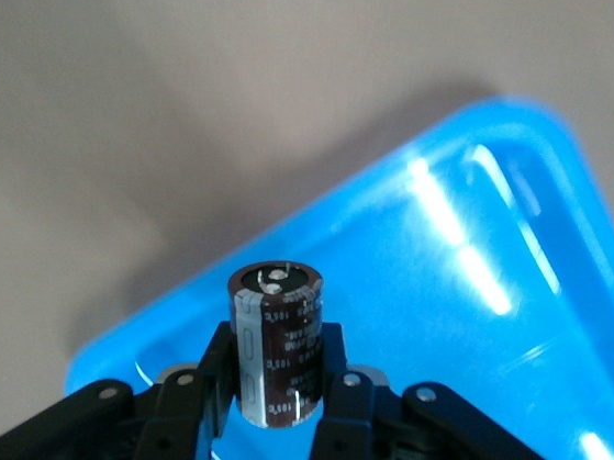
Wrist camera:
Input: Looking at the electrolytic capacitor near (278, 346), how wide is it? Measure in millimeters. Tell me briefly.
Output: Maybe 26 millimeters.
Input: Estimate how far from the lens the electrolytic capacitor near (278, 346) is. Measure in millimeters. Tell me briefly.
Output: I'd say 122 millimeters.
